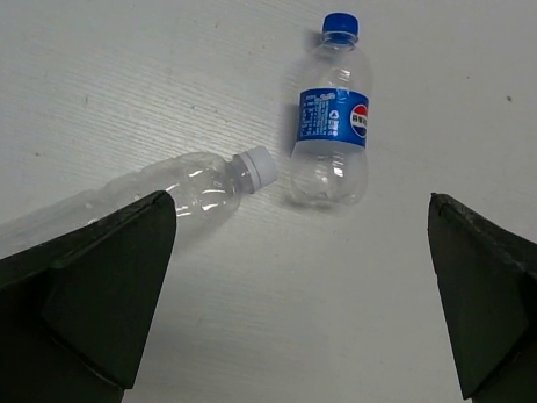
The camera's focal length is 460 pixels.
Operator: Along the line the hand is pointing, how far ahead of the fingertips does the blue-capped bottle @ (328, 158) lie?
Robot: About 0.142m.
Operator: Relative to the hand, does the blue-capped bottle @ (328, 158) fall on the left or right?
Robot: Right.
